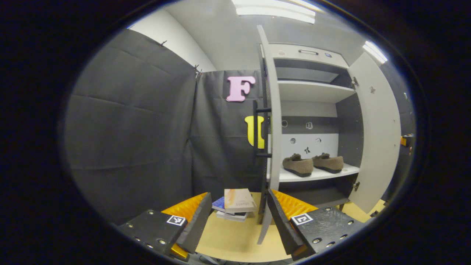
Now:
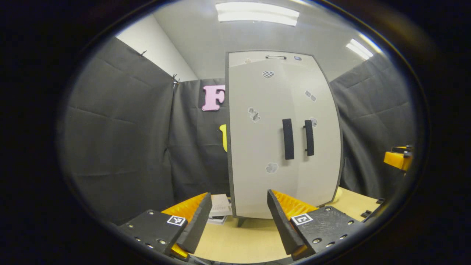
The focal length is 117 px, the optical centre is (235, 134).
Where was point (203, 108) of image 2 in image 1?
[227, 98]
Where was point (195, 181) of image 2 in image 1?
[215, 174]
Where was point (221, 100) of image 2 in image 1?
[247, 91]
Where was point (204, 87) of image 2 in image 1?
[229, 78]
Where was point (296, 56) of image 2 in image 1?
[326, 53]
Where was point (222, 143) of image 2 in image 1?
[247, 135]
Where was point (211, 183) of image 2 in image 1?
[233, 176]
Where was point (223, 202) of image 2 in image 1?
[246, 197]
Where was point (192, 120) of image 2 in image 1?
[216, 110]
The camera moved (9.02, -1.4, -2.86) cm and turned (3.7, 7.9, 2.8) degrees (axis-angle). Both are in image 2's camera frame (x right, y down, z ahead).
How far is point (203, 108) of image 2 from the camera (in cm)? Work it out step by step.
Same point in image 1: (227, 98)
Lens distortion: too large to triangulate
Depth by eye ≈ 122.1 cm
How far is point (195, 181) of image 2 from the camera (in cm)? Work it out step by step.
Same point in image 1: (215, 174)
Lens distortion: too large to triangulate
Depth by eye ≈ 103.6 cm
